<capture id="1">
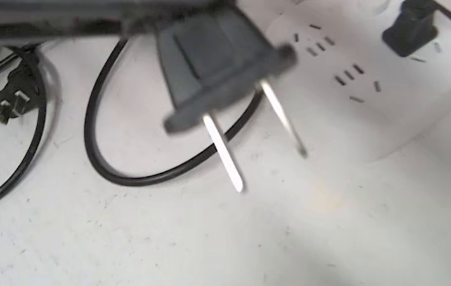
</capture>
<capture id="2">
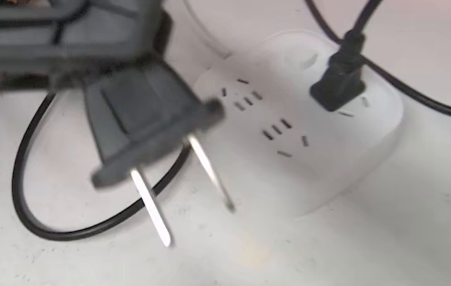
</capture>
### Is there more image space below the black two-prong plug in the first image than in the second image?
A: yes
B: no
A

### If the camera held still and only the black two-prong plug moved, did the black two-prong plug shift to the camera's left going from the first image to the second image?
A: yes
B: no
A

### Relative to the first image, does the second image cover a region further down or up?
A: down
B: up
B

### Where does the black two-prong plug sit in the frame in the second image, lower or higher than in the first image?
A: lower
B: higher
A

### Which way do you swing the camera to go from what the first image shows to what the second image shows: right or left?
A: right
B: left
A

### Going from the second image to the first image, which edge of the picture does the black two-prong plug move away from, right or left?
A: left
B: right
A

